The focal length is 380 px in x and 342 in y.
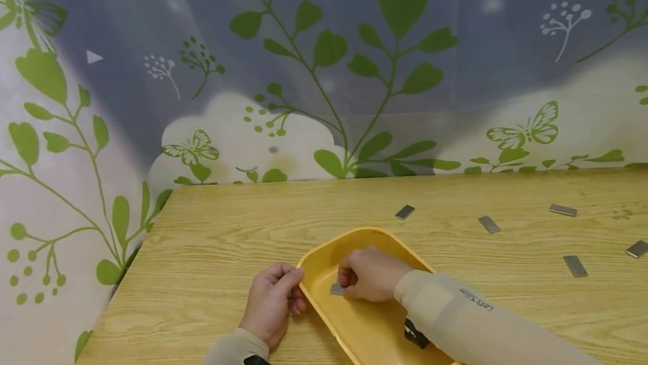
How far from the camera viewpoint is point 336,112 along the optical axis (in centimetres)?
63.8

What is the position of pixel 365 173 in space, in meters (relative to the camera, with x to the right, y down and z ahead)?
(0.084, -0.020, 0.774)

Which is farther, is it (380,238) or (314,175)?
(314,175)

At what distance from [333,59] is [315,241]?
1.095ft

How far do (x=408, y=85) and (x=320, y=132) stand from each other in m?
0.187

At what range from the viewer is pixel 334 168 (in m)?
0.768

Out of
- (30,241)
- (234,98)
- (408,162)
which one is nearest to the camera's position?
(30,241)

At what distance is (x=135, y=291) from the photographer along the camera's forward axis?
24.44 inches

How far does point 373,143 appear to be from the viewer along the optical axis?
0.696 meters

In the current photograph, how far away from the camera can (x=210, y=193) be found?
0.805 m

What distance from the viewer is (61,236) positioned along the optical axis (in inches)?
20.01

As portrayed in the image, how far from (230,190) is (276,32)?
0.390 meters

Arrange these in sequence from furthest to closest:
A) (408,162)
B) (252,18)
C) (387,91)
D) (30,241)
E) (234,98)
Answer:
(408,162) > (234,98) > (387,91) > (252,18) > (30,241)

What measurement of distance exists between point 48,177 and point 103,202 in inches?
4.79

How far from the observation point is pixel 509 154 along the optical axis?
0.674 metres

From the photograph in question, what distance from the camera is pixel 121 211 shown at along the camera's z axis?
0.654 m

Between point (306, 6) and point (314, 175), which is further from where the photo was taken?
point (314, 175)

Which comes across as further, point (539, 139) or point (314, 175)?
point (314, 175)

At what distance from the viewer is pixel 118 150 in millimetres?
651

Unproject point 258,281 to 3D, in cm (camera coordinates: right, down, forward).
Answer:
(-9.1, 15.2, 52.2)

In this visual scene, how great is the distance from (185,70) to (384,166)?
40.9cm

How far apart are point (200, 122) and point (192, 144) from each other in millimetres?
60

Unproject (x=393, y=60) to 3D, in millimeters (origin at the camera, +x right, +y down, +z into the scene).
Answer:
(99, -193, 544)
